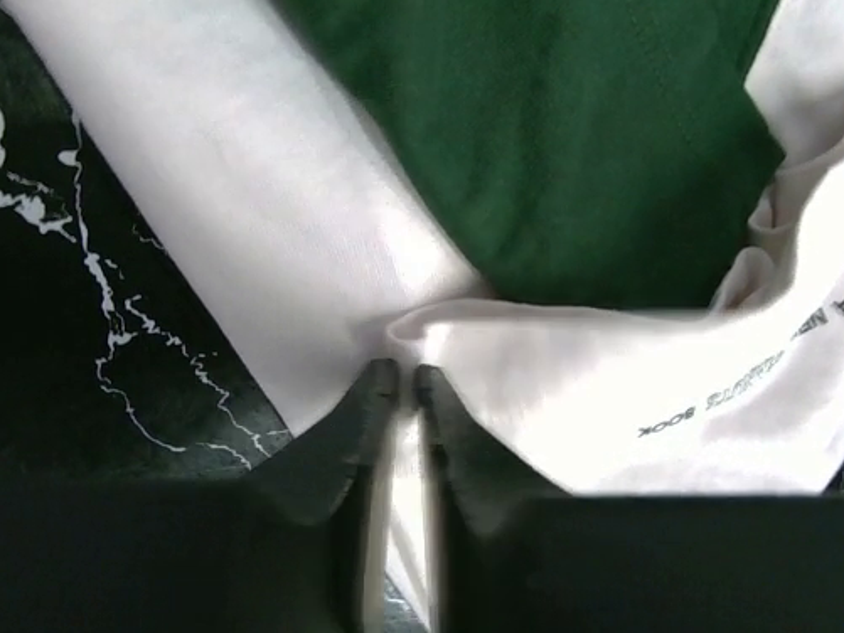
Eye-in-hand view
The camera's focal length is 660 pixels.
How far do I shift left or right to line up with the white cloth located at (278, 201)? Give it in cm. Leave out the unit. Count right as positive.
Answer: -2.4
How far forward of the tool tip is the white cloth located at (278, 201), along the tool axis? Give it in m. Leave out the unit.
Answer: 0.014
